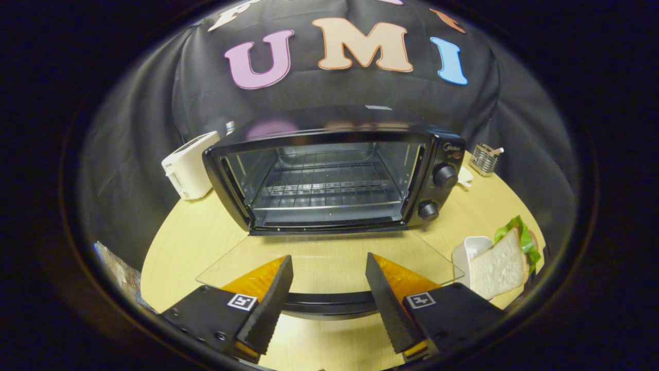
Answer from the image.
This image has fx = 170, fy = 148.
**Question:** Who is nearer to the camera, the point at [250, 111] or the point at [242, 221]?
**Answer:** The point at [242, 221]

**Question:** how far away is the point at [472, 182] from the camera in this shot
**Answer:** 39.5 cm

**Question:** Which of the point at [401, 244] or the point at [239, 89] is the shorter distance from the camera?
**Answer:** The point at [401, 244]

